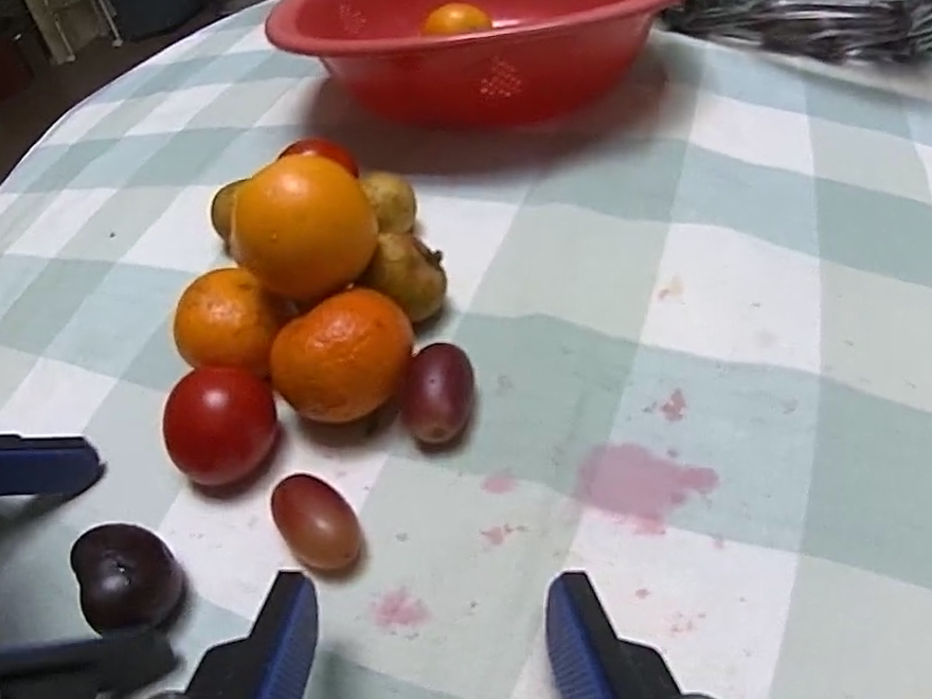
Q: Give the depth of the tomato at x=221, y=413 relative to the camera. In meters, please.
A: approx. 0.154 meters
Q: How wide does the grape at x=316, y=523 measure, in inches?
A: approx. 0.6 inches
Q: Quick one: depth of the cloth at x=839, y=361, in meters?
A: approx. 0.152 meters
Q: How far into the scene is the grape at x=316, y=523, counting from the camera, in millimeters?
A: approx. 139 millimeters
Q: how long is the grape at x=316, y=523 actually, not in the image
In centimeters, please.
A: approx. 2.5 centimeters
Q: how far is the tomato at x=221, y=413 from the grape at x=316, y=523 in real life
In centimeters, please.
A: approx. 3.8 centimeters
